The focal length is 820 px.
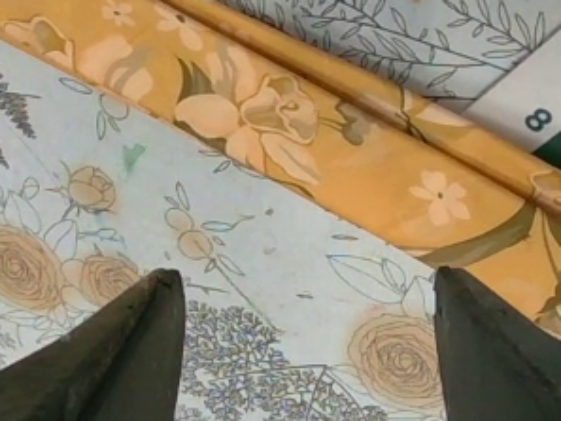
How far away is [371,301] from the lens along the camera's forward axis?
253mm

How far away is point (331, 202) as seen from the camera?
22.9 cm

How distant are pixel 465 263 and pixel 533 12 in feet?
0.233

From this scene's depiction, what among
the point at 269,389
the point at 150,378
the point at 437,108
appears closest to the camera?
the point at 150,378

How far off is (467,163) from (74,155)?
128mm

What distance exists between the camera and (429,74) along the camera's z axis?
0.206 metres

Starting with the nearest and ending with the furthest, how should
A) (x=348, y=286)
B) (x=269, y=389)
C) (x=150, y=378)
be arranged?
(x=150, y=378) → (x=348, y=286) → (x=269, y=389)

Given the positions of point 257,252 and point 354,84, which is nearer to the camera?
point 354,84

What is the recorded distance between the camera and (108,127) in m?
0.255

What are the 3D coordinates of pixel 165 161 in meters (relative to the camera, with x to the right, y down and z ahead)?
(-0.035, -0.015, 0.253)

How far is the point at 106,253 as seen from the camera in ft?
0.935

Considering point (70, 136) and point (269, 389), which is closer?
point (70, 136)

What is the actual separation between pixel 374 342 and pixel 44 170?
0.123 m

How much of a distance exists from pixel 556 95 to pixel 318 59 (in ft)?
0.198

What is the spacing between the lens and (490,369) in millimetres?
102

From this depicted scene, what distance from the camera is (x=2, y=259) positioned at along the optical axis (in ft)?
1.007

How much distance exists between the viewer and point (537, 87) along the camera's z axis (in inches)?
7.72

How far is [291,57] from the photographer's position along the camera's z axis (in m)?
0.213

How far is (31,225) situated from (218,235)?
7.4 cm

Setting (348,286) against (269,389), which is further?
(269,389)

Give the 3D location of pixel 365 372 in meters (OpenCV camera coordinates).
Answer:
(0.028, 0.053, 0.270)

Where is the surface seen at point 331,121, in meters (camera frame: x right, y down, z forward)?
(0.014, -0.024, 0.215)

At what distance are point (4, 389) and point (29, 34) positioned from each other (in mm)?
166
